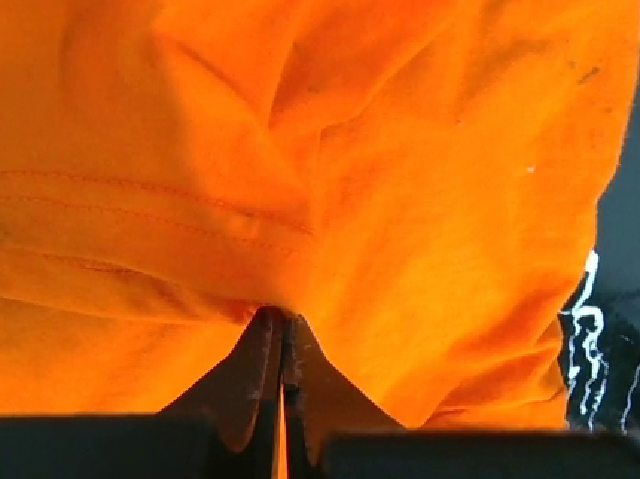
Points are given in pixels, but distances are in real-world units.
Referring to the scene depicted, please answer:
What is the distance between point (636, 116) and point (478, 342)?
0.320 ft

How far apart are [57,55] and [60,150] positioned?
2.0 centimetres

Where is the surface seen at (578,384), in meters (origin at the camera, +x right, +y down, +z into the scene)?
(0.125, 0.071, 0.285)

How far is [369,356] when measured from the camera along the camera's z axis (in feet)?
0.627

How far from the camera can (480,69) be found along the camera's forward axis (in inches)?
5.73

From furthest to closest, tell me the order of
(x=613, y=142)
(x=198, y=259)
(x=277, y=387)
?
1. (x=613, y=142)
2. (x=198, y=259)
3. (x=277, y=387)

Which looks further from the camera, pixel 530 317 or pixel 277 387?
pixel 530 317

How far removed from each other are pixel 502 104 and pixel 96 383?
0.428 ft

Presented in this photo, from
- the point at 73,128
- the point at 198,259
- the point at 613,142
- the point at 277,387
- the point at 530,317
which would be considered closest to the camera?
the point at 277,387

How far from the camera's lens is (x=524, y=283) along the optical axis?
200 millimetres

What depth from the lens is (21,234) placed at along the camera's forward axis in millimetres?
124

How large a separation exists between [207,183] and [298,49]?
0.119 ft

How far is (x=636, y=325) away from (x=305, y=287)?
0.655 feet

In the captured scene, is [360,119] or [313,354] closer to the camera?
[313,354]

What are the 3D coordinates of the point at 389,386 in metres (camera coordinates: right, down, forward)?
(0.024, 0.052, 0.206)

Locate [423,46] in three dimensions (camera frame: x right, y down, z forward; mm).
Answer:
(23, -43, 130)

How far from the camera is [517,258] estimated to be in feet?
0.636

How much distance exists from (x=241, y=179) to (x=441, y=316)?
93 millimetres

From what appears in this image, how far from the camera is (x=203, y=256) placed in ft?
0.466

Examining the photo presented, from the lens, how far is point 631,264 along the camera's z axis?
0.839 feet

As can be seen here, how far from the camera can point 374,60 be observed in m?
0.128

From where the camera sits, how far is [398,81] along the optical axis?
135 millimetres

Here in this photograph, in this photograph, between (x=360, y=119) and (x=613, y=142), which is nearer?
(x=360, y=119)
